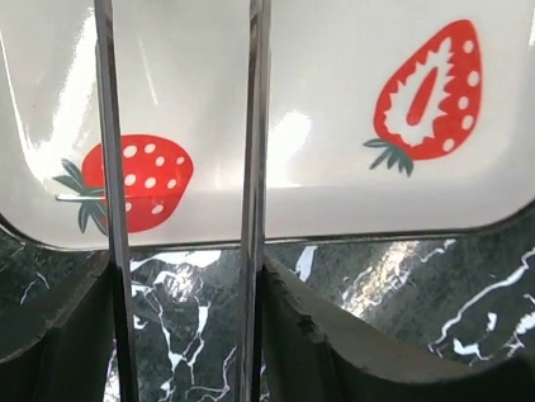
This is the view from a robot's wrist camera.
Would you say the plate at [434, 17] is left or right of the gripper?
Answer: right
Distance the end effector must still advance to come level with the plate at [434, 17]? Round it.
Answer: 11 cm
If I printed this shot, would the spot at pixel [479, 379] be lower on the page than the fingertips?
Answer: yes
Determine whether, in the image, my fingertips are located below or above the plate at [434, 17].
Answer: below
